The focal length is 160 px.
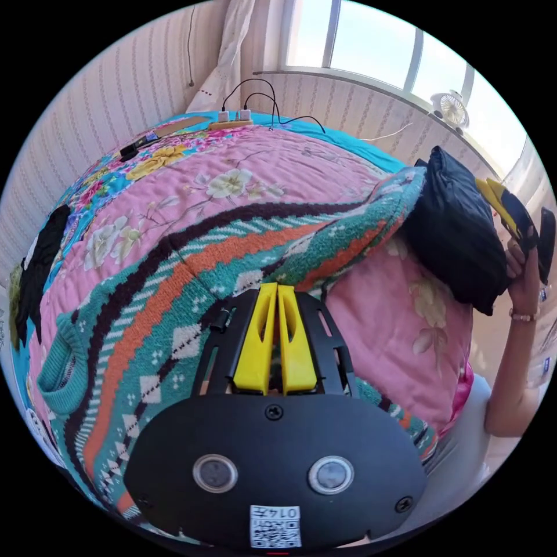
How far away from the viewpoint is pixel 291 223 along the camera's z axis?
0.725ft

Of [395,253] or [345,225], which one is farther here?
[395,253]

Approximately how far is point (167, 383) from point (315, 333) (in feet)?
0.507

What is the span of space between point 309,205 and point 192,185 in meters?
0.221

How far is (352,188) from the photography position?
0.947 feet

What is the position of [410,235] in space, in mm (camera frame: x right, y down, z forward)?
(219, -83, 217)

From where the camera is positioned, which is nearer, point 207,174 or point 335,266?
point 335,266

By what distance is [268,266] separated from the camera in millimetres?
181

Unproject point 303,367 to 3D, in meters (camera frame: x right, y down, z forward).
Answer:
(0.010, 0.037, 0.067)

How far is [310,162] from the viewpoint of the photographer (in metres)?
0.317

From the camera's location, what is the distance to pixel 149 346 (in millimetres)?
133

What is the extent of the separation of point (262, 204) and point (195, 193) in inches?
5.05

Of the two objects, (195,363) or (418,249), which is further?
(418,249)

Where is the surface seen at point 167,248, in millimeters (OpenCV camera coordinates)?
(-141, -45, 174)

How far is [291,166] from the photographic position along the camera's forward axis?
0.299 meters

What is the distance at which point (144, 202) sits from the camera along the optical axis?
23.1cm

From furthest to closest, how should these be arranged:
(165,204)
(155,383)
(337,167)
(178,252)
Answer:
(337,167) > (165,204) > (178,252) > (155,383)

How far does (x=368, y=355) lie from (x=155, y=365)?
0.224m

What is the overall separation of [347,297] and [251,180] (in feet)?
0.847

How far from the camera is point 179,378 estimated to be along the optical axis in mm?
126

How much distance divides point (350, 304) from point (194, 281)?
0.175m

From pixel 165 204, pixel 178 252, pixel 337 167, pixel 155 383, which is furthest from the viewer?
pixel 337 167

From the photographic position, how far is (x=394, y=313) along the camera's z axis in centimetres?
17.5
